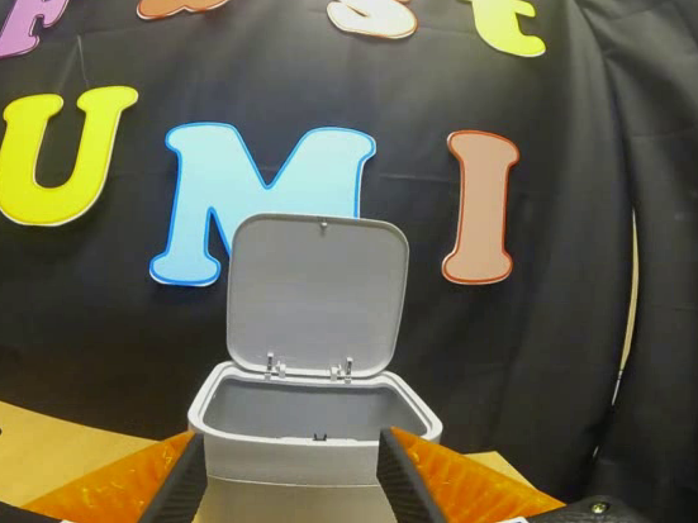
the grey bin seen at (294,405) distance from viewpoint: 44.1 centimeters
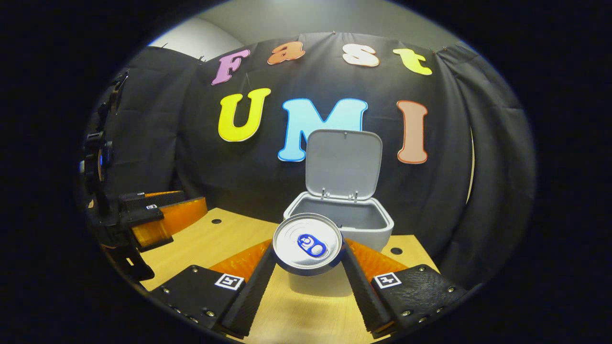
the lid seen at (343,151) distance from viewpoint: 36.4 centimeters
